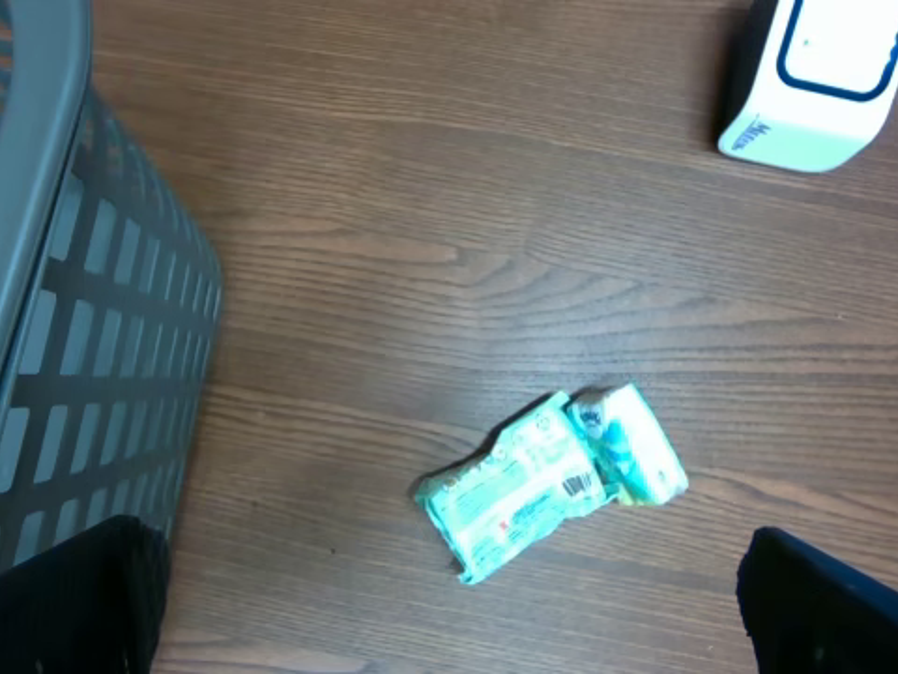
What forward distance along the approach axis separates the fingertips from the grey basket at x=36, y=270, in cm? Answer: 7.7 centimeters
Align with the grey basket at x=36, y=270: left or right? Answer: left
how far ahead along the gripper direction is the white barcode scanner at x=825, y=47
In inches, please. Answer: 13.6 inches
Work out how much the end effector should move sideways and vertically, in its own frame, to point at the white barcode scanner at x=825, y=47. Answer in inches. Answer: right 9.3 inches and up 2.8 inches
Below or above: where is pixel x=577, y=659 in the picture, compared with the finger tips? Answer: below
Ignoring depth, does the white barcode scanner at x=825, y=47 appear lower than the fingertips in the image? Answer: no
